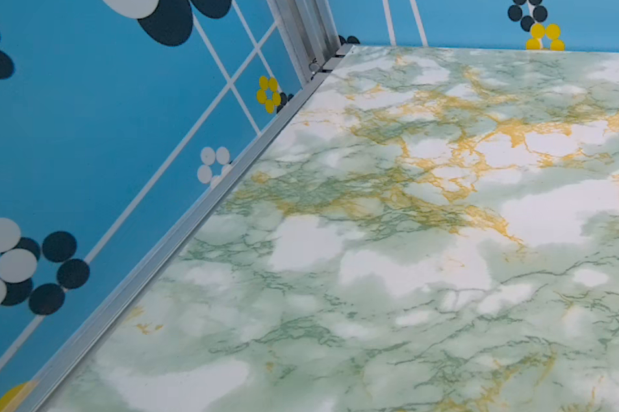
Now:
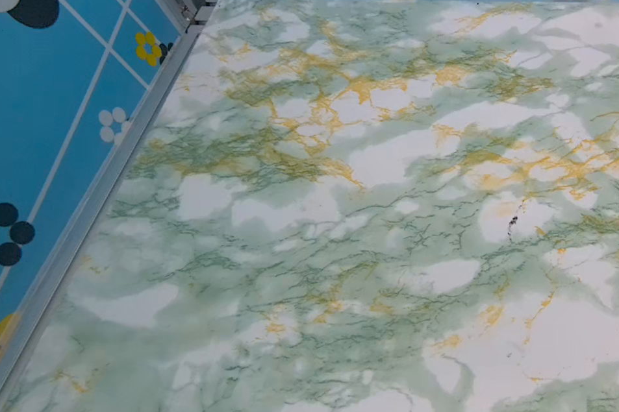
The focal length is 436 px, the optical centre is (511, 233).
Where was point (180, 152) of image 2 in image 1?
[285, 188]
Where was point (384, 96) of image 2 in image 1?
[543, 141]
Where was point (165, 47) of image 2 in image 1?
[286, 97]
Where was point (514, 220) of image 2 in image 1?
out of view
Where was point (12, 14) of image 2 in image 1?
[142, 23]
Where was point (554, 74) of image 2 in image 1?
out of view
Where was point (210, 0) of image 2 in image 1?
[341, 53]
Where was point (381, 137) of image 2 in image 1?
[543, 186]
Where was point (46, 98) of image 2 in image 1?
[151, 121]
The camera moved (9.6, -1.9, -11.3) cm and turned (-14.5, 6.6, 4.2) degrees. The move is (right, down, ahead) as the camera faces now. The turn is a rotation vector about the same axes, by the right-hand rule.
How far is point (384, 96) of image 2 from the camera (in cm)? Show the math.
Match in image 1: (543, 141)
Lens distortion: small, but non-square pixels can throw off triangulation
Estimated depth ≈ 39.1 cm
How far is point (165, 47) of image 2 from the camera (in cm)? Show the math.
Match in image 1: (286, 97)
Lens distortion: small, but non-square pixels can throw off triangulation
Estimated depth ≈ 47.0 cm
